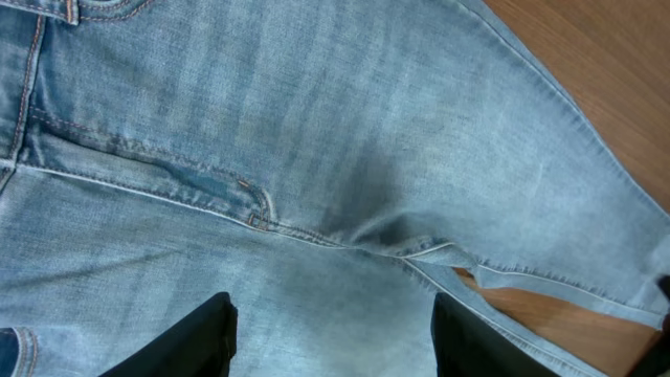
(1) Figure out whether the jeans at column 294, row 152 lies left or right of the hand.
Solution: left
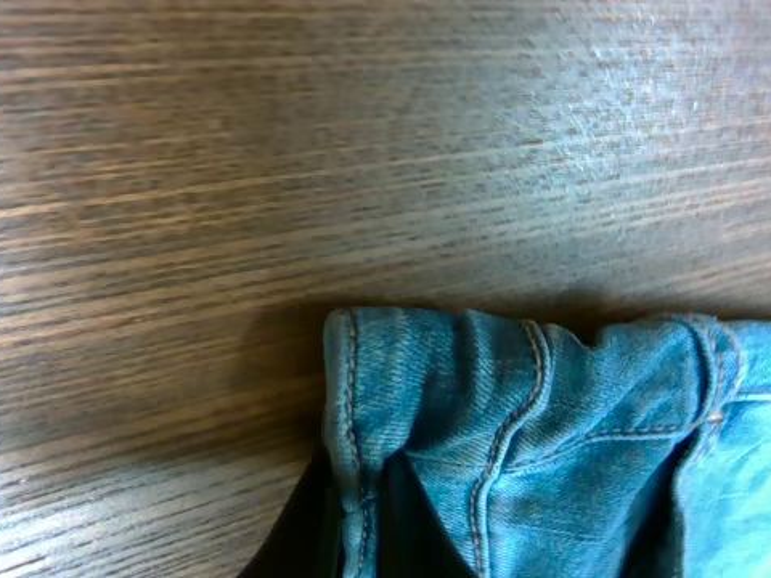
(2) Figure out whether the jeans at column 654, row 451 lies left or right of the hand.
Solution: right
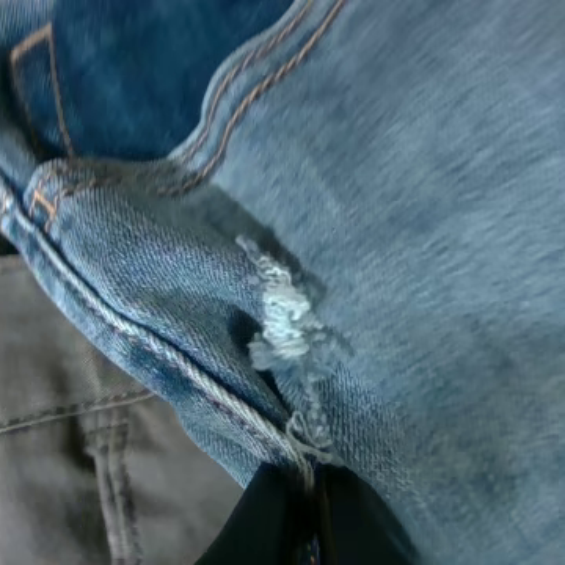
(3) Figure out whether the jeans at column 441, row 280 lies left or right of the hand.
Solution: right
